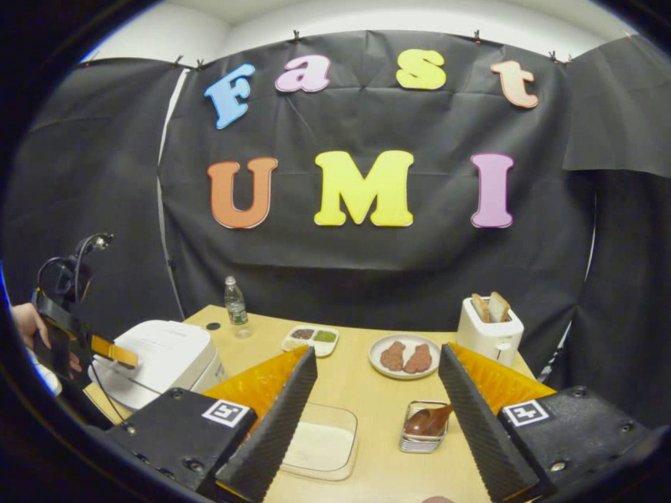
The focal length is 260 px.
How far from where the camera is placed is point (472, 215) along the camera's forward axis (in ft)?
2.595

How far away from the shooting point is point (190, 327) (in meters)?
0.492

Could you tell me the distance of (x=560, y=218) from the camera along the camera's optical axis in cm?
68.7

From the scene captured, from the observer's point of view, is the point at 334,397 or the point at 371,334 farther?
the point at 371,334

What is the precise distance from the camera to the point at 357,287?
3.035ft

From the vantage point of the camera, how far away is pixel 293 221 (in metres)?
0.928

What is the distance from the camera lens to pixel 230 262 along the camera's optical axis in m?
1.001

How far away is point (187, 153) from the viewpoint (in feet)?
2.947

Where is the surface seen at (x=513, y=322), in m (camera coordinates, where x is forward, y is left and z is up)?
(0.479, -0.419, -0.197)

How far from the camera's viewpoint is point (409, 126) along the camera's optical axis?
0.791 meters

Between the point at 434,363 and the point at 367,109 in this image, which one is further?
the point at 367,109

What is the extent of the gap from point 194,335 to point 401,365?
508 millimetres

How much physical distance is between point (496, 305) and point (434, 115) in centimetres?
77.0

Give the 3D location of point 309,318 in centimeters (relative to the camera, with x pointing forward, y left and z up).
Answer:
(98.6, 10.8, -30.2)

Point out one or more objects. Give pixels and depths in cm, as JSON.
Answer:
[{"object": "small square black-and-white marker", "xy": [526, 413], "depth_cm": 4.9}]

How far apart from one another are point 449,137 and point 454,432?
100.0cm

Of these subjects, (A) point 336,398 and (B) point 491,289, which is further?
(B) point 491,289

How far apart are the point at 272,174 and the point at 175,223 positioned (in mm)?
536
